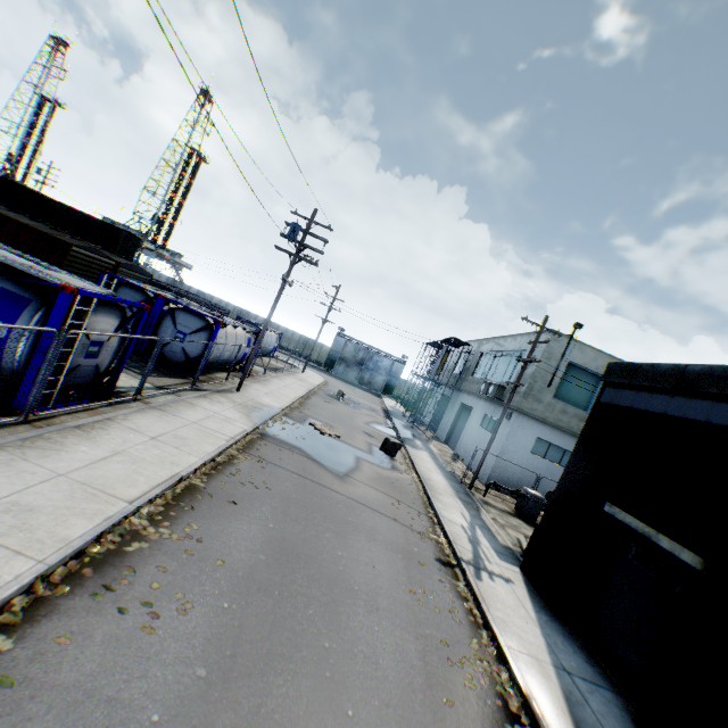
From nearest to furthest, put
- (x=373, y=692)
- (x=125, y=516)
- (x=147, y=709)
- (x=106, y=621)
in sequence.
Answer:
1. (x=147, y=709)
2. (x=106, y=621)
3. (x=373, y=692)
4. (x=125, y=516)

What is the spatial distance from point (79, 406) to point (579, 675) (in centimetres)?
1280

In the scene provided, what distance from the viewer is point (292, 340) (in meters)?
55.9

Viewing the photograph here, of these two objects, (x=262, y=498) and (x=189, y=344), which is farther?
(x=189, y=344)

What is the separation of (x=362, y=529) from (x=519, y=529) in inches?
369

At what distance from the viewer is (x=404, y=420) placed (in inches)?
1420

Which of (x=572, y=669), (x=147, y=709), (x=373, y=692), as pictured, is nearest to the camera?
(x=147, y=709)

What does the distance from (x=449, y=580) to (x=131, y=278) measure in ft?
77.6

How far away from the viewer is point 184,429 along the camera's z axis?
1100 cm

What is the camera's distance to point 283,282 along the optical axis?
18172mm

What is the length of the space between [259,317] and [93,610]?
5357 centimetres

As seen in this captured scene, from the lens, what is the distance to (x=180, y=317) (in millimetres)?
17172

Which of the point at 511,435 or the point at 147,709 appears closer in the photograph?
the point at 147,709

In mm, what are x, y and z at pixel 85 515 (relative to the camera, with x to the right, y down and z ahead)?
(-4531, 2474, 5930)

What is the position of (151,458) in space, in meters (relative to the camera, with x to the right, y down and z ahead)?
(-4.97, 2.23, 8.53)

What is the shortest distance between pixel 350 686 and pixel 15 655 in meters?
4.06

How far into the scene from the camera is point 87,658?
13.6ft

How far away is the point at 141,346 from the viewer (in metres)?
17.3

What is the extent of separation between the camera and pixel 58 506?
19.3 ft

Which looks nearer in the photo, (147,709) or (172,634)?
(147,709)

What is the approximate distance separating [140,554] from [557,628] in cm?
955

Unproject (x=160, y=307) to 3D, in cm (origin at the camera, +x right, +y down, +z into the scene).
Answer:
(-952, -264, 1706)

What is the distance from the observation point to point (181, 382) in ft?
51.4
